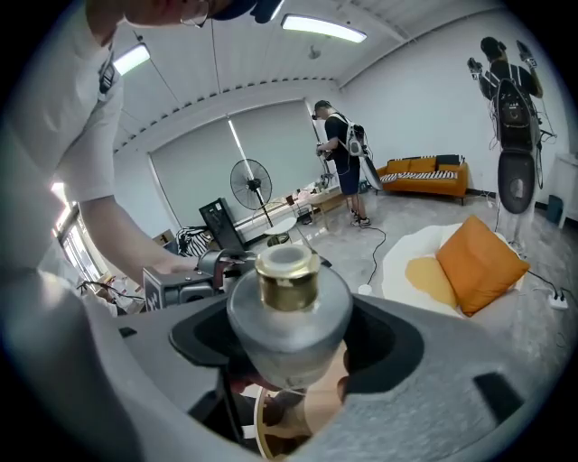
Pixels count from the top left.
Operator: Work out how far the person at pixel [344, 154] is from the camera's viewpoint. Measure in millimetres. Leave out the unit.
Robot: 1431
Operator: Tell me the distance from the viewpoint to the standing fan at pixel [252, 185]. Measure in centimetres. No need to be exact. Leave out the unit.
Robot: 209
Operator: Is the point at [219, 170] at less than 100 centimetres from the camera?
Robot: no
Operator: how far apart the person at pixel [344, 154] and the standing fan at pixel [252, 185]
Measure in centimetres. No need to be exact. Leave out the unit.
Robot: 142
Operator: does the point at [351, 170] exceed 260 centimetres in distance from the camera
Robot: no
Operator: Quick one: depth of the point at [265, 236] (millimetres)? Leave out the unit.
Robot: 2867
